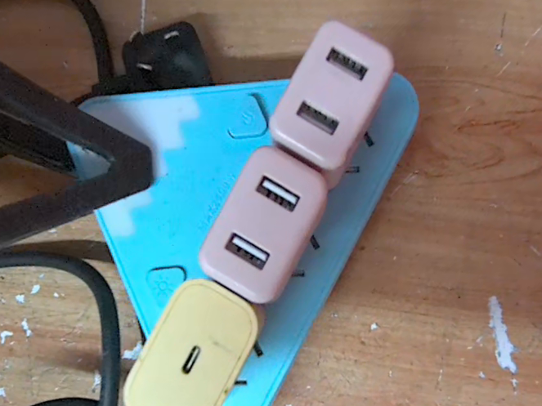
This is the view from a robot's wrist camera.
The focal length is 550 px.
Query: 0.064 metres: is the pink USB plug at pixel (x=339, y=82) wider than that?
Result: Nope
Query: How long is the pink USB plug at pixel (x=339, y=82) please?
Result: 0.040 metres
